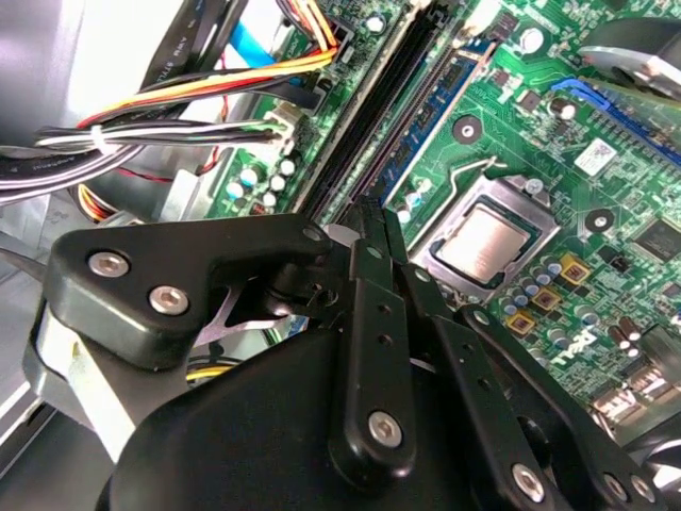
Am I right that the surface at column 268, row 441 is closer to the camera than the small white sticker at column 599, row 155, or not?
yes
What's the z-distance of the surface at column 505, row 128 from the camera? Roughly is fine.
0.17 metres
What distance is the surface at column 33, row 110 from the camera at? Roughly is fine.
0.21 metres
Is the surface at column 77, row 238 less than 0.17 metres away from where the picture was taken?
yes
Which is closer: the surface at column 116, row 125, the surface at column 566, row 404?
the surface at column 566, row 404
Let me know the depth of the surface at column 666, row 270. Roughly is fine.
0.20 metres
